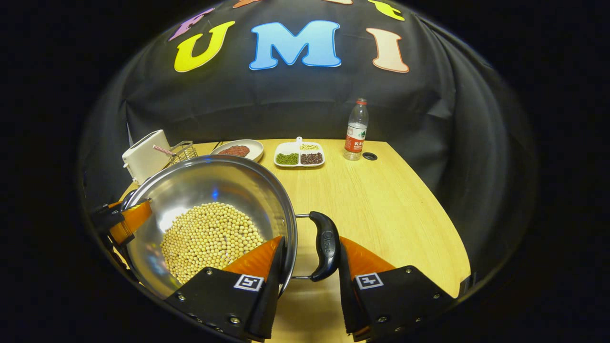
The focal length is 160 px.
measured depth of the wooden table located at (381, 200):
349 millimetres
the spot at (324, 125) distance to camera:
595 millimetres
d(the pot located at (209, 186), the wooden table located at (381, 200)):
381 millimetres
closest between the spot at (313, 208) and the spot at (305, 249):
the spot at (305, 249)
